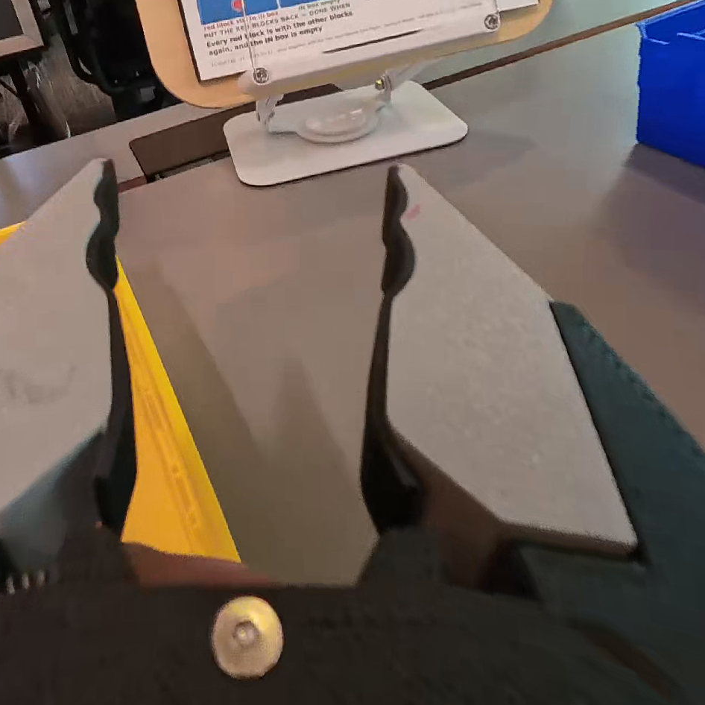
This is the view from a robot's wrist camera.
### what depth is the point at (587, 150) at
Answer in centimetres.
~52.9 centimetres.

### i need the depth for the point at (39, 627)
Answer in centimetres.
~5.3 centimetres.

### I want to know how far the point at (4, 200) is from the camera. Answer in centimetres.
~54.9 centimetres.

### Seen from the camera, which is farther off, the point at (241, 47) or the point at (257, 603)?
The point at (241, 47).

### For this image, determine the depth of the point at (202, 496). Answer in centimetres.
~21.7 centimetres.

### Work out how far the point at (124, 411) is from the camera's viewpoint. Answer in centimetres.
~7.3 centimetres.

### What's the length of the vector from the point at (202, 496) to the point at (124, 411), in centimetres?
~15.2 centimetres.

